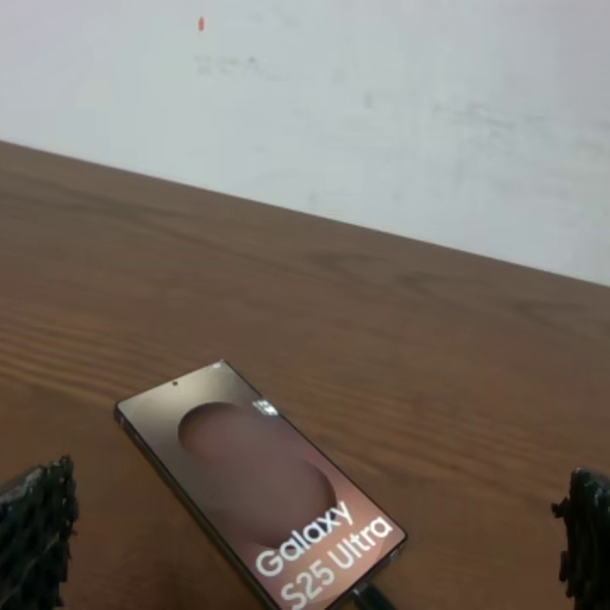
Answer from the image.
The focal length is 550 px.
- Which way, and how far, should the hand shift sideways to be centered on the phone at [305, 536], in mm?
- left 12 millimetres
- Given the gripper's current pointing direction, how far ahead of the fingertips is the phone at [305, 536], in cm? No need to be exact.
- approx. 12 centimetres
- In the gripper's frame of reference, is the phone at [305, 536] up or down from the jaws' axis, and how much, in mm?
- down 147 millimetres
